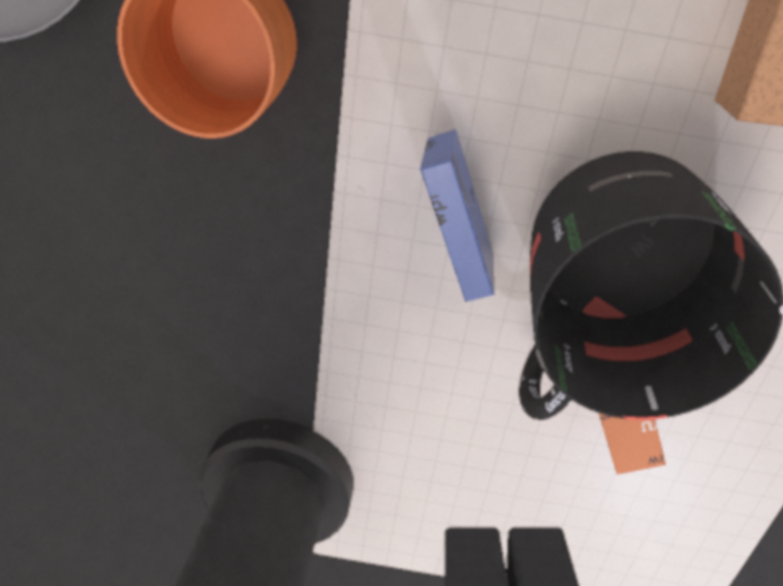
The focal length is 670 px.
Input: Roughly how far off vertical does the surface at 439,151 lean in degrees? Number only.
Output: 0
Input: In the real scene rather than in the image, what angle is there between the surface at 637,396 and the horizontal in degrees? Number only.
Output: 90
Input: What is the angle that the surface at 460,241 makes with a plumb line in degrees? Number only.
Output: 90
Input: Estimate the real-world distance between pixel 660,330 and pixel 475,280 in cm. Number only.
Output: 9
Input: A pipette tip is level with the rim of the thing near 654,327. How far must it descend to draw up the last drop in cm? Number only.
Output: 7
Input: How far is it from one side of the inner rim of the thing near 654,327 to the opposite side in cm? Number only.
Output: 8
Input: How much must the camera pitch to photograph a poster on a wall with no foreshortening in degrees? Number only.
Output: 60
